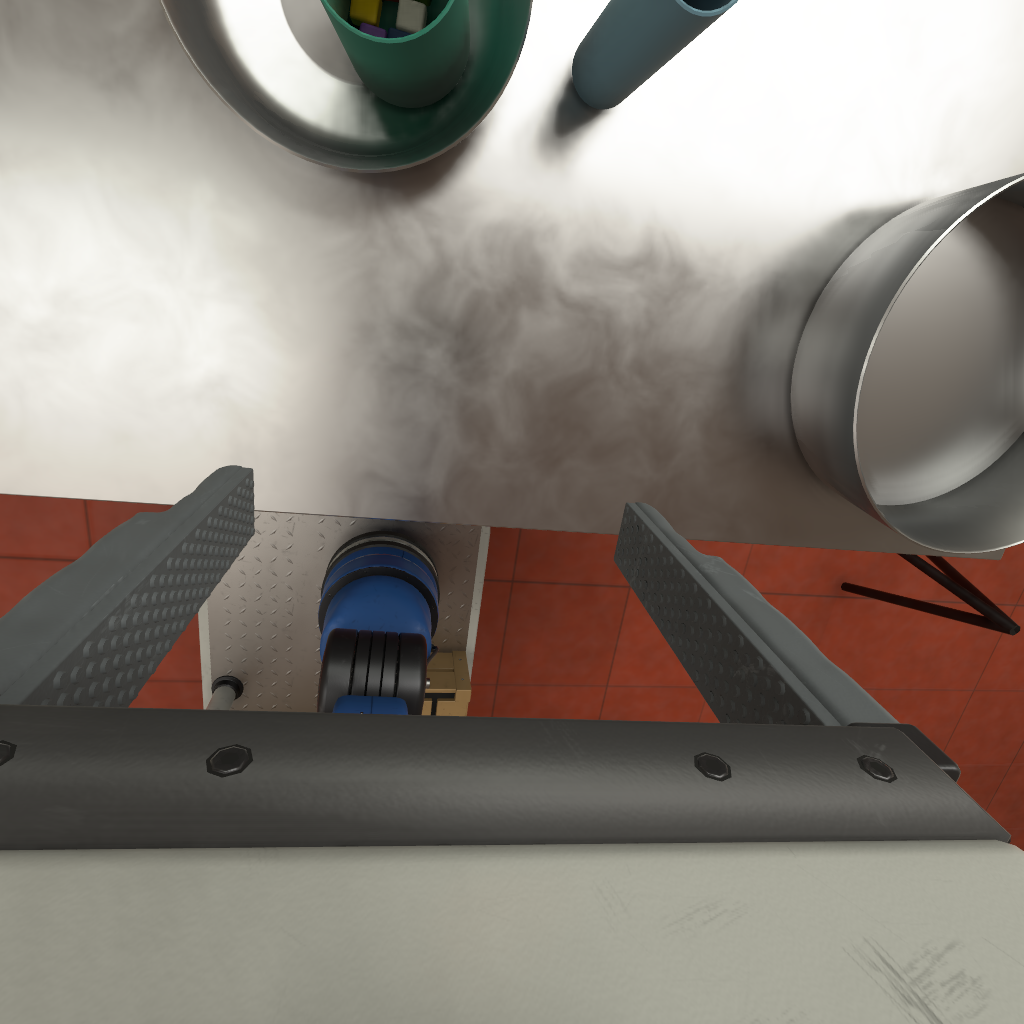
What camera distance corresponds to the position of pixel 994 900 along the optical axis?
0.061 meters

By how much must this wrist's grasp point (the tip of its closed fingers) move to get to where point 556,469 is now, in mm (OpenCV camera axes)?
(61, -37, 279)

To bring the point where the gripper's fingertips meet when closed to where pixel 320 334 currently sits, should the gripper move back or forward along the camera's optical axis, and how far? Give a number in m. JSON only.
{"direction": "forward", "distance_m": 0.212}

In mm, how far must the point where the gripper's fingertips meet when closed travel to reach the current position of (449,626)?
1022

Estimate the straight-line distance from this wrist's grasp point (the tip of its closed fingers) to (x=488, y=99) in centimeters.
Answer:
27.8

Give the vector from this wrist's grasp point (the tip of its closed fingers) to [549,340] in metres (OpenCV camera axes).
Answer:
(0.052, -0.134, 0.239)

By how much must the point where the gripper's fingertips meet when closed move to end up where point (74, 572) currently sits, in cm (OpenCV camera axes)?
(-6.4, 1.0, -9.1)

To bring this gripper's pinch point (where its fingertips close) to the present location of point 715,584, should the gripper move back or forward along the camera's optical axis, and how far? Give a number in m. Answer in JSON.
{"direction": "back", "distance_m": 0.054}

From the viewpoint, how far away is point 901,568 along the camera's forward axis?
167.7cm

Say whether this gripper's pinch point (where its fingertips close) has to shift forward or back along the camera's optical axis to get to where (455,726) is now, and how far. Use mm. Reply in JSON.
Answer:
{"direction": "back", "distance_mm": 132}

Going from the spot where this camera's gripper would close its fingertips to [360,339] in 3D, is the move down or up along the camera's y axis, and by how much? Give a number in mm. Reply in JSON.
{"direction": "up", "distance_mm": 128}

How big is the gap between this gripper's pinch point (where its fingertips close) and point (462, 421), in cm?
26.2

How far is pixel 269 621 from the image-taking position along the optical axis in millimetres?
1127

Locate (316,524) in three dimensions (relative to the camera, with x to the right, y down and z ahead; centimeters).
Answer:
(-36.1, 2.3, 107.2)

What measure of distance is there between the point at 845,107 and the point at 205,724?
1.799 ft

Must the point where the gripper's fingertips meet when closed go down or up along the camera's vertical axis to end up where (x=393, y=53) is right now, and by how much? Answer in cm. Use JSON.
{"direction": "up", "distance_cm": 23.4}

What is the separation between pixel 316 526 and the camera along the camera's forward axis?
107.3 centimetres

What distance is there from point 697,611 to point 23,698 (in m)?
0.139

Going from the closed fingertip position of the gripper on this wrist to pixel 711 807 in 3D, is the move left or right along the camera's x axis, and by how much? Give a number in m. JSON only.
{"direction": "right", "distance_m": 0.047}

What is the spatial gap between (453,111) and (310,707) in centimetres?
114.1
